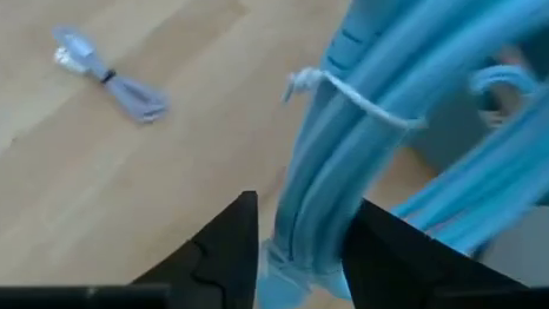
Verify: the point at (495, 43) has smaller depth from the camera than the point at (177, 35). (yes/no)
Yes
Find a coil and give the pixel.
(303, 210)
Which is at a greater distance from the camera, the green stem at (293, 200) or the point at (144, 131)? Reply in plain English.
I can't spot any green stem.
